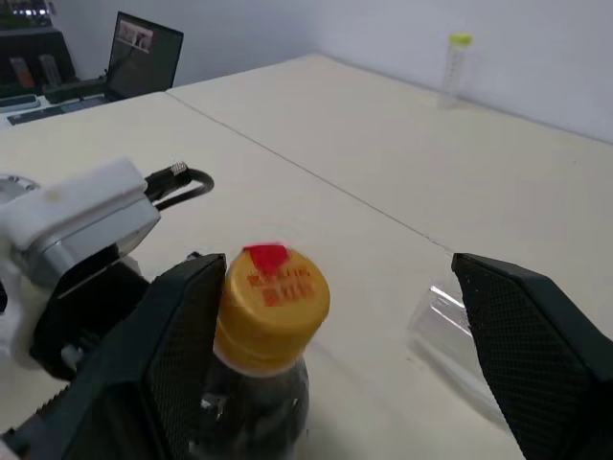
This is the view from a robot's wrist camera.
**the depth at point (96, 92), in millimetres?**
987 millimetres.

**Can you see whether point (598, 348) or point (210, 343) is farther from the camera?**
Point (210, 343).

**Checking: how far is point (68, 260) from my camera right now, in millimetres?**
113 millimetres.

